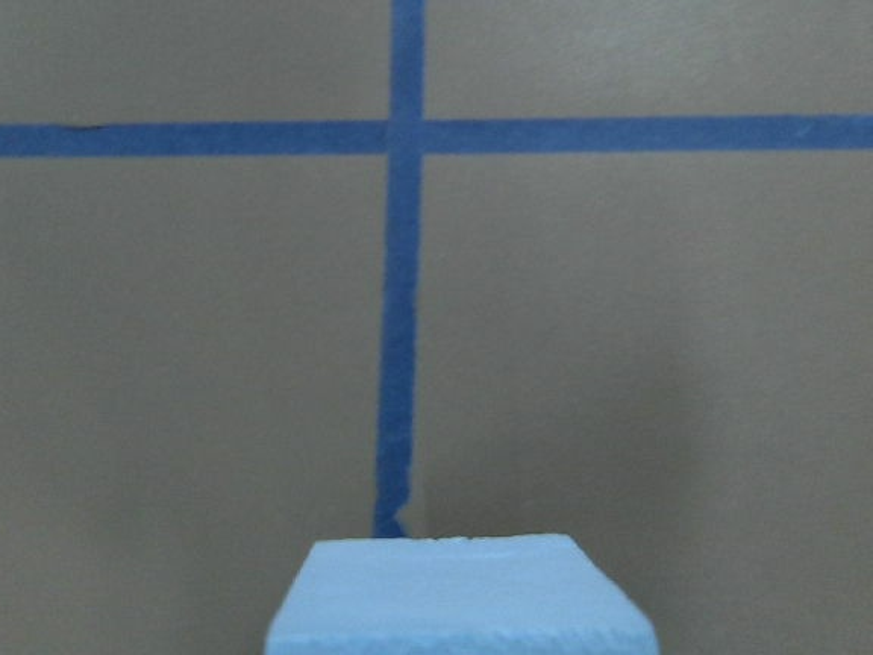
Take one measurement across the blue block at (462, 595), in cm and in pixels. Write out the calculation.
True span ~ 5.6 cm
Edges: (288, 595), (623, 595)
Apparent span = 623 - 288 = 335 px
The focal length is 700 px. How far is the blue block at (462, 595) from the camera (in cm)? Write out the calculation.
Depth = focal length * true span / apparent span = 700 * 5.6 / 335 = 11.7 cm
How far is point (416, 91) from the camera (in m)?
0.198
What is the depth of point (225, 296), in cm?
19.5
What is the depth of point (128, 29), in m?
0.205
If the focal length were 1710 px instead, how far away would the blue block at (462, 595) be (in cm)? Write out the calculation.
Depth = focal length * true span / apparent span = 1710 * 5.6 / 335 = 28.6 cm
